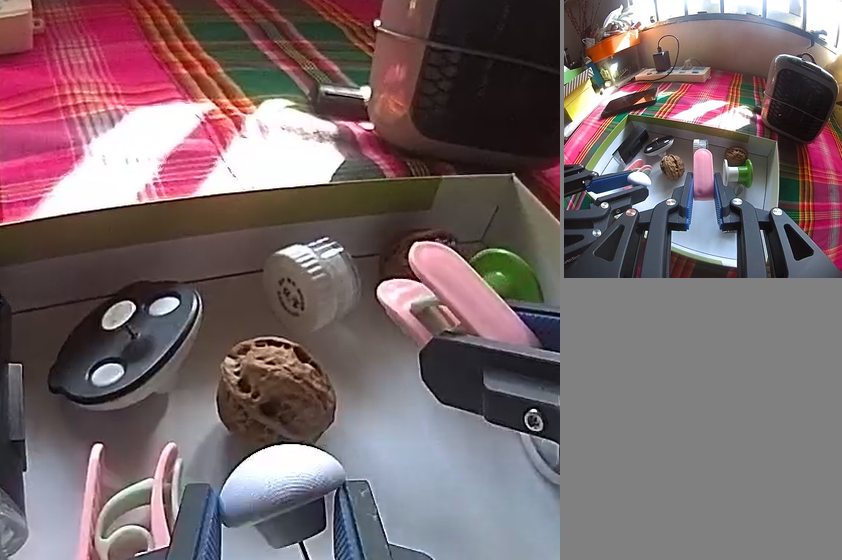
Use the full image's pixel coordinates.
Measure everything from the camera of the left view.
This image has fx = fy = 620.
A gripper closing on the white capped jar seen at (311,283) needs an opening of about 3 cm.
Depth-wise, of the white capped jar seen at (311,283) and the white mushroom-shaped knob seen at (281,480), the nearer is the white mushroom-shaped knob.
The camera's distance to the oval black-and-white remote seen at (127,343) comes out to 16 cm.
